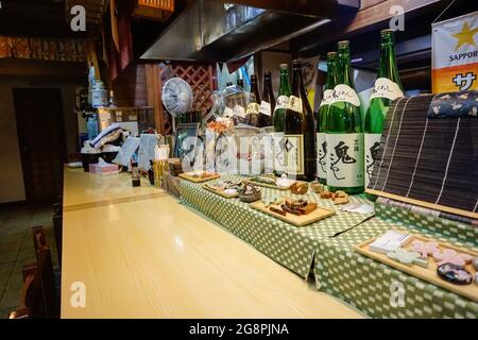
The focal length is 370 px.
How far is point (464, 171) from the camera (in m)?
0.675
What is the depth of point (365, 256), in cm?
63.8
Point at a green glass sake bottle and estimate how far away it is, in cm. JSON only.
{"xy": [381, 100], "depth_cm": 95.7}
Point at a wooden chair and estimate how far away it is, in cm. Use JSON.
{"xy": [46, 273], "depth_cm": 123.9}
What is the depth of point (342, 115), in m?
1.028
